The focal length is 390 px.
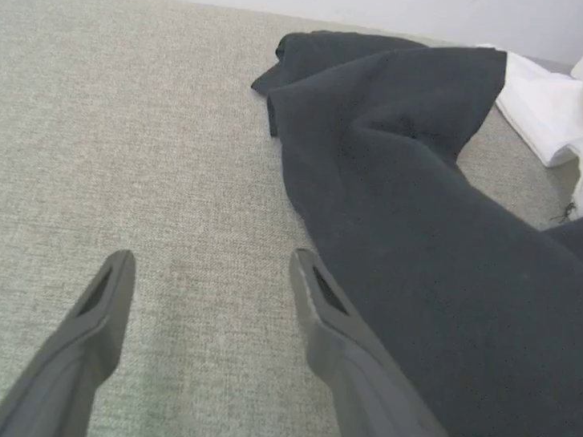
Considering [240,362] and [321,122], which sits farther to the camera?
[321,122]

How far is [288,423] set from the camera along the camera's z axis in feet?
0.412

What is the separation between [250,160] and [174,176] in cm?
3.7

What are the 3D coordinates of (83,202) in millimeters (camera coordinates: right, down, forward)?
(-86, -6, 153)

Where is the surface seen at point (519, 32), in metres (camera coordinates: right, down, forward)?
(0.281, -0.232, 0.529)

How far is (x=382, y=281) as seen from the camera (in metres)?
0.148

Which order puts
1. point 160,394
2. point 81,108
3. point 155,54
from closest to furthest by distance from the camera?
point 160,394, point 81,108, point 155,54

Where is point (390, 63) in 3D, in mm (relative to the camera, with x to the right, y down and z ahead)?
(45, -73, 193)

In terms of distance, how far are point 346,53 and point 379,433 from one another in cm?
19.0

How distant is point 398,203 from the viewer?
0.161 m

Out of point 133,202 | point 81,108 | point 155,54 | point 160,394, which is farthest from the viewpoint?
point 155,54

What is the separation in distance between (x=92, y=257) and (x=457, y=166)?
0.171 metres

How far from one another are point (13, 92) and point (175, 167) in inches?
4.12

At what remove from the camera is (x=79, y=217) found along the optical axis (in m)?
0.148

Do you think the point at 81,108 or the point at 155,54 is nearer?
the point at 81,108

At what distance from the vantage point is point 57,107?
18.6 centimetres

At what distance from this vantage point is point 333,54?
20.7 centimetres

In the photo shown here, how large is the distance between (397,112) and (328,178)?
4.7cm

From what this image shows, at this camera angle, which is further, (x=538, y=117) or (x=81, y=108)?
(x=538, y=117)

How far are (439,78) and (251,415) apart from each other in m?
0.166

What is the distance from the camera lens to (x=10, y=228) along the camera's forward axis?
0.455ft

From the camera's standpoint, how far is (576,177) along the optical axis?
232 millimetres

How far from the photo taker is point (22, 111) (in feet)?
0.588
